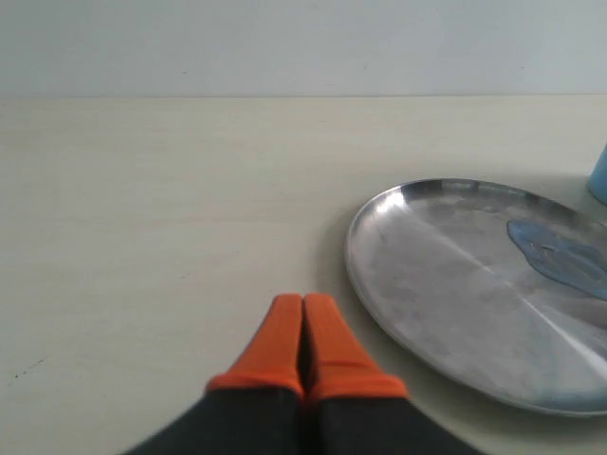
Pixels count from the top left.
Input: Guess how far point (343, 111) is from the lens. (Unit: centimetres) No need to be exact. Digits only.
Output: 63
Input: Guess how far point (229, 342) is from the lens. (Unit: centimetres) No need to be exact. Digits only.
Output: 31
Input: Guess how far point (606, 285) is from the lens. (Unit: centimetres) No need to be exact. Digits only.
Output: 38
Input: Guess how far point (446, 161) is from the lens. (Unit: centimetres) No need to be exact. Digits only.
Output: 53
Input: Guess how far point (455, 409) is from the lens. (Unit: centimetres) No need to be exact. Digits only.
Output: 28
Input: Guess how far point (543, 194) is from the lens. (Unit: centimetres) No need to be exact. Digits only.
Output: 49
